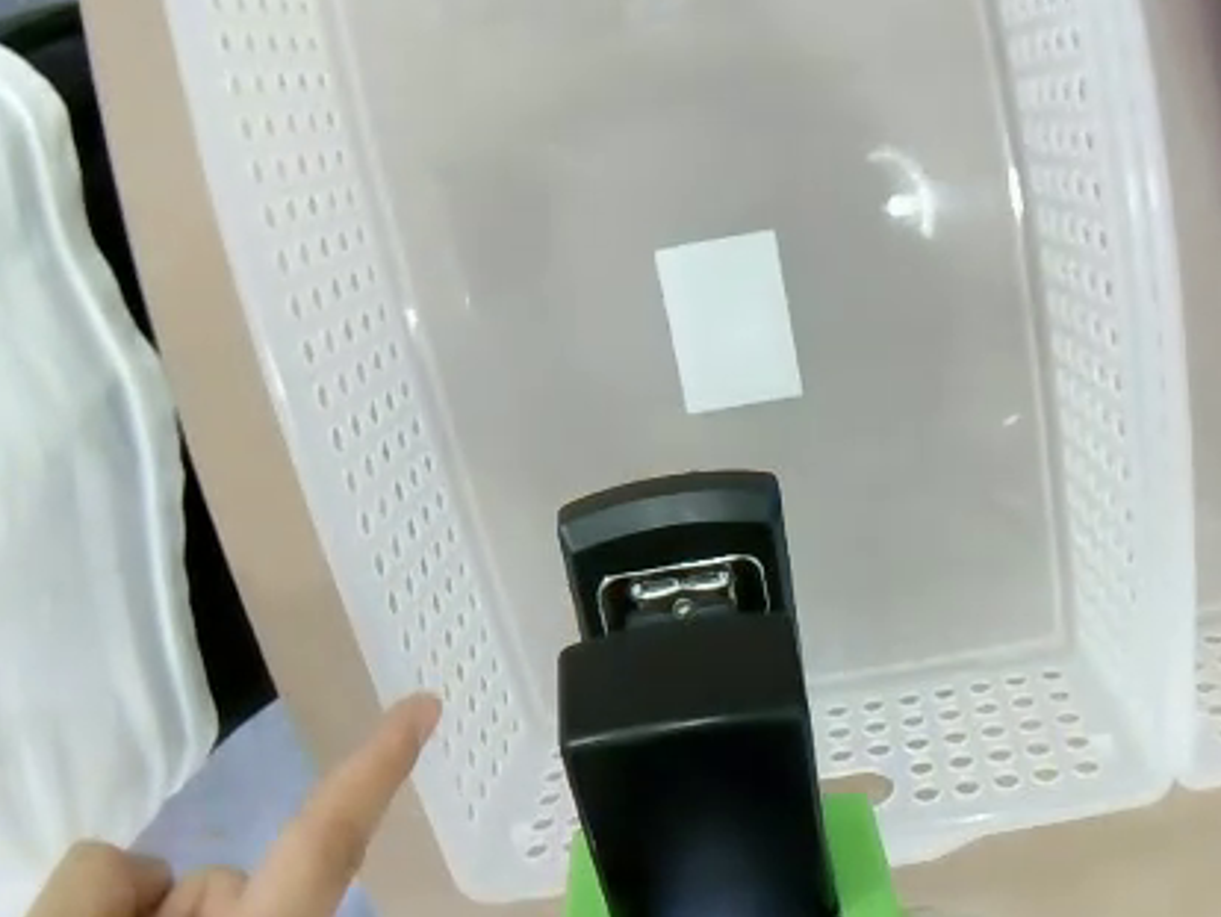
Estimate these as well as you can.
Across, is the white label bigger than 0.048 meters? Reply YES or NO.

NO.

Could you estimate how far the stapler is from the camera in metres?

0.114

